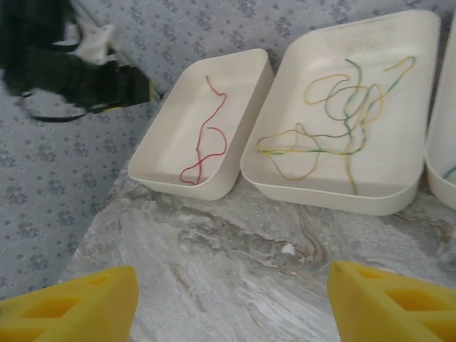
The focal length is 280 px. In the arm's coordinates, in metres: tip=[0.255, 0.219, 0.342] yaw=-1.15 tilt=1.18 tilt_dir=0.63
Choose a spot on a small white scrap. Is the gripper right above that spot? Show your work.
Small white scrap: at (287, 249)
Where the gripper would land: below the image
Error right in the image: about -0.070 m
Error up in the image: about 0.146 m
Image right, in the arm's axes = (cos(yaw), sin(yaw)) = (cos(-1.15), sin(-1.15)) = (0.408, -0.913)
Image up, in the arm's axes = (-sin(yaw), cos(yaw)) = (0.913, 0.408)
Move = error right * image right + error up * image up = -0.070 * (0.408, -0.913) + 0.146 * (0.913, 0.408) = (0.105, 0.123) m
Target = tip + move = (0.255, 0.219) + (0.105, 0.123) = (0.360, 0.342) m
Distance to move = sqrt(0.105^2 + 0.123^2) = 0.162 m
Lined up (within 0.02 m)? 0.162 >= 0.02, so no
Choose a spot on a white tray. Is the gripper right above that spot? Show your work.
White tray: at (387, 169)
Where the gripper would land: below the image
Error right in the image: about 0.102 m
Error up in the image: about 0.231 m
Image right, in the arm's axes = (cos(yaw), sin(yaw)) = (cos(-1.15), sin(-1.15)) = (0.408, -0.913)
Image up, in the arm's axes = (-sin(yaw), cos(yaw)) = (0.913, 0.408)
Move = error right * image right + error up * image up = 0.102 * (0.408, -0.913) + 0.231 * (0.913, 0.408) = (0.253, 0.001) m
Target = tip + move = (0.255, 0.219) + (0.253, 0.001) = (0.508, 0.220) m
Distance to move = sqrt(0.253^2 + 0.001^2) = 0.253 m
Lined up (within 0.02 m)? 0.253 >= 0.02, so no
